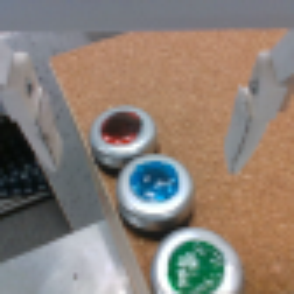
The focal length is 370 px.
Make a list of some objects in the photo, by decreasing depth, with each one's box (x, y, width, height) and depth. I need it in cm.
black keyboard: [0, 116, 52, 98]; 181.4 cm
silver tin with red top: [91, 105, 67, 63]; 35.5 cm
silver tin with blue top: [116, 154, 76, 77]; 30.6 cm
silver tin with green top: [150, 228, 92, 66]; 27.2 cm

